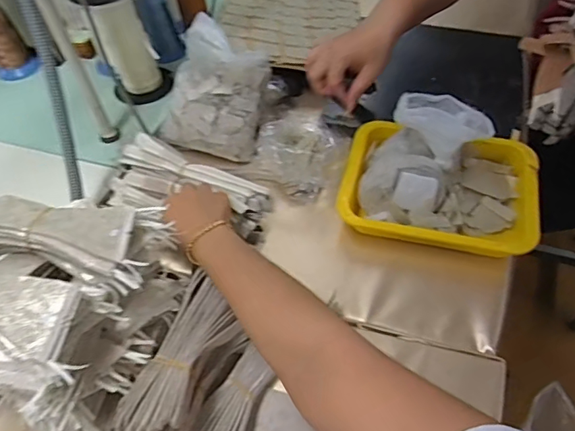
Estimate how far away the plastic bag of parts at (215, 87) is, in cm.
70.1
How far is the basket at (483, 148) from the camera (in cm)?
63.4
